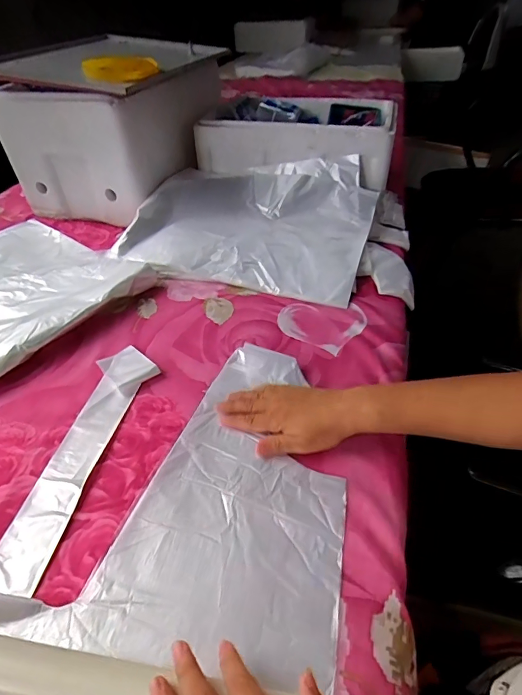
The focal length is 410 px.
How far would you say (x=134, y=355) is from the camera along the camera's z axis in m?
0.549

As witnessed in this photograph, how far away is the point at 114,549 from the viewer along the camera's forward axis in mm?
372

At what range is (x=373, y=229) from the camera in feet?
2.504

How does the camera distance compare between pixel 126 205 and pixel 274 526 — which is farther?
pixel 126 205

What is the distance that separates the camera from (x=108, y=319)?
0.613 m

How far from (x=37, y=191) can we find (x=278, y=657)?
855 mm

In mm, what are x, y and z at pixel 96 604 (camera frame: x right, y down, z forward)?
(-137, 213, 342)

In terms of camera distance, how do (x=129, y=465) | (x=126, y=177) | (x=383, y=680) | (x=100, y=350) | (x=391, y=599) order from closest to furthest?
1. (x=383, y=680)
2. (x=391, y=599)
3. (x=129, y=465)
4. (x=100, y=350)
5. (x=126, y=177)

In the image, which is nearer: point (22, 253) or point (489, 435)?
point (489, 435)

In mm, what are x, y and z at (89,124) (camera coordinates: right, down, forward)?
(-282, -368, 681)

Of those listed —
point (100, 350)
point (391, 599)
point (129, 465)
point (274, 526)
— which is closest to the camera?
point (391, 599)

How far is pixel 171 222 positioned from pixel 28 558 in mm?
551

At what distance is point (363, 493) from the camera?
1.327 ft

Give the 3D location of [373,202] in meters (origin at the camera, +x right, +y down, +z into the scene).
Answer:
(0.213, -0.274, 0.779)

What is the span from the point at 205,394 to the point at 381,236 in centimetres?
46.7

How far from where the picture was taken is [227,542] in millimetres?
377

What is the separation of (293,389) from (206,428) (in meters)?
0.108

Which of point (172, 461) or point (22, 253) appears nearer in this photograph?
point (172, 461)

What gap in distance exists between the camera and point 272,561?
1.196 ft

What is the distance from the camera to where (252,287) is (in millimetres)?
652

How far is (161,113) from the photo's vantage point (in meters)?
0.723

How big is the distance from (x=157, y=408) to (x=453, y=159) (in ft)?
6.575

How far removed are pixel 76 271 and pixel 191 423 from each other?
0.385 metres
